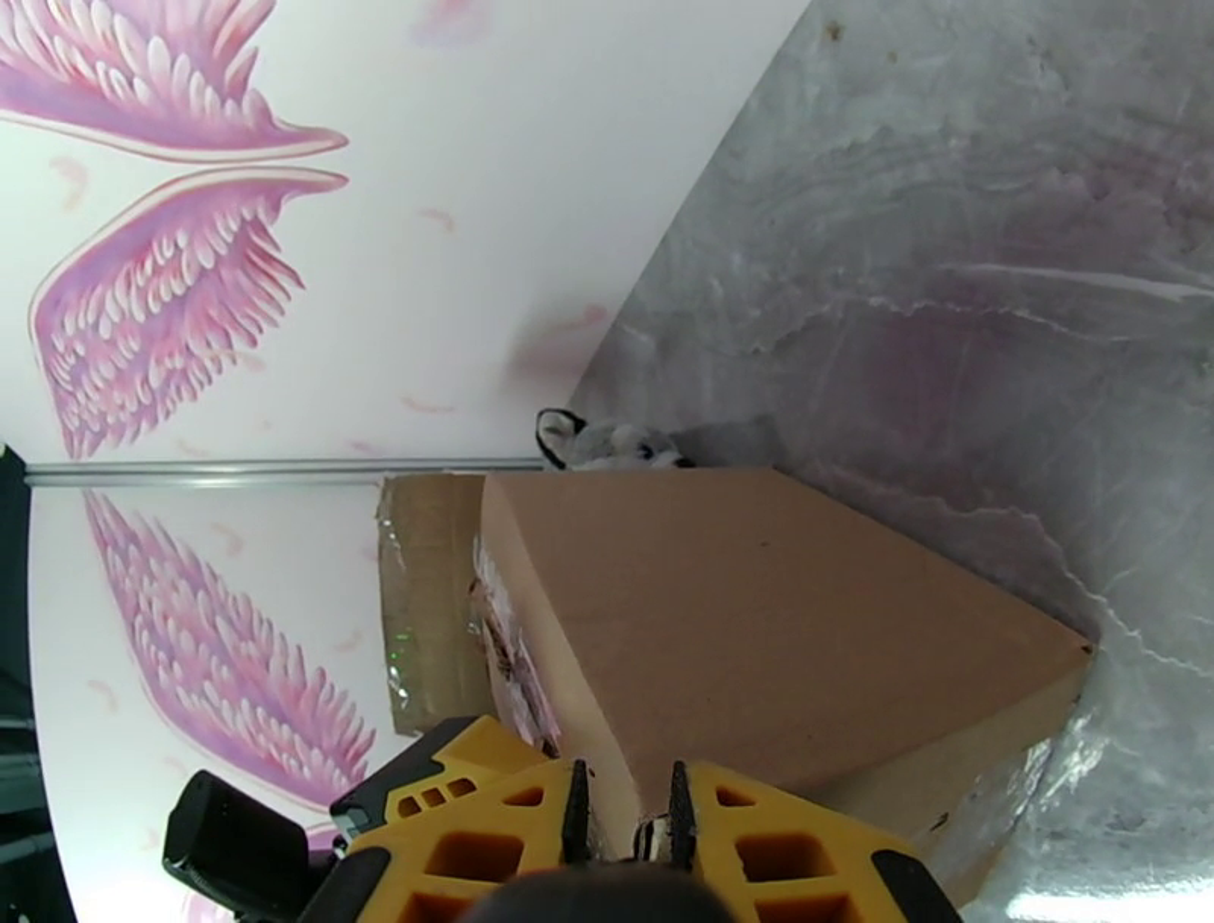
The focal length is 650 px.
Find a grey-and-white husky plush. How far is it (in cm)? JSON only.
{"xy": [575, 444], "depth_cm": 46.5}
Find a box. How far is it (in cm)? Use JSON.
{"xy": [723, 617], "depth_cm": 18.0}
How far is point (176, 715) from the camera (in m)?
0.713
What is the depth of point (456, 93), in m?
0.349
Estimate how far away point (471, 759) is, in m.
0.193
